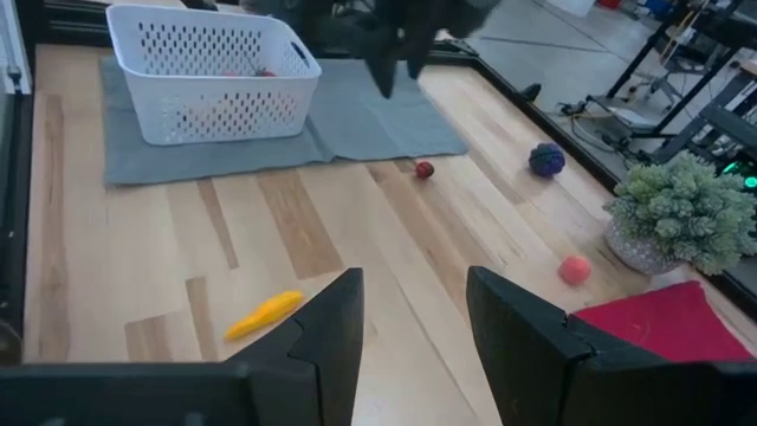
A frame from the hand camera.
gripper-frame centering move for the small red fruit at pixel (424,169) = right 4.4 cm; down 6.1 cm
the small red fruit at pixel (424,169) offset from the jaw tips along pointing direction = 37.8 cm
